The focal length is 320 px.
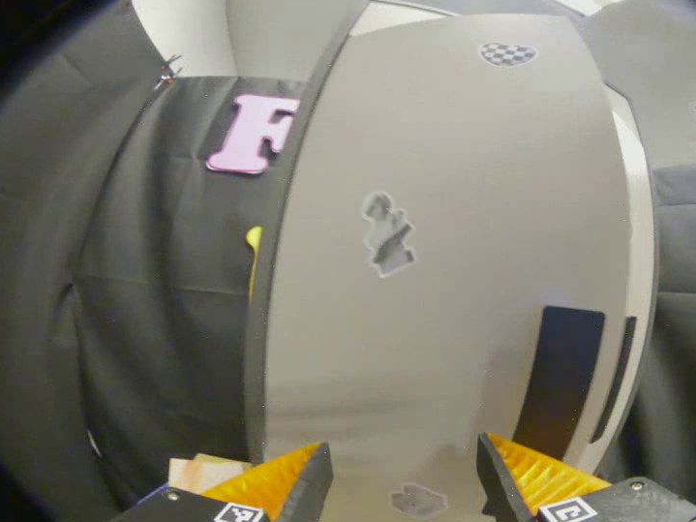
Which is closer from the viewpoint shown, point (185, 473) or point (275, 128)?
point (185, 473)

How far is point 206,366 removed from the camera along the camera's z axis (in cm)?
73.7

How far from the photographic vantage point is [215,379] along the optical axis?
737 millimetres

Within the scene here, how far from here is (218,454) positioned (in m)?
0.703

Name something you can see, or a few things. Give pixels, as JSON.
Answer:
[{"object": "dark vertical handle", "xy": [563, 378]}]

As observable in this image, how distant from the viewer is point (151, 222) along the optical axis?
2.482ft

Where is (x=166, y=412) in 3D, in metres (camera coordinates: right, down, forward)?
(-0.547, 0.463, 0.679)

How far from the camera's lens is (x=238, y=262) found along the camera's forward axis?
2.647ft

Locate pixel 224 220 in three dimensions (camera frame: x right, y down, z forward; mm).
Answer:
(-351, -134, 818)

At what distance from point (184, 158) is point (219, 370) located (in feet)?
2.325

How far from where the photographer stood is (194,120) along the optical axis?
83.8 cm

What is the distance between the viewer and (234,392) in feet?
2.438

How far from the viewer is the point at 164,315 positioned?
2.384ft

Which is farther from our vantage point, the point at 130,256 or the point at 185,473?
the point at 130,256

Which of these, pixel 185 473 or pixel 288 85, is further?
pixel 288 85

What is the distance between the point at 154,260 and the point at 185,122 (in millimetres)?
517

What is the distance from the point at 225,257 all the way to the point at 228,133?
0.451 m

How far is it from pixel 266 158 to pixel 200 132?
266 millimetres
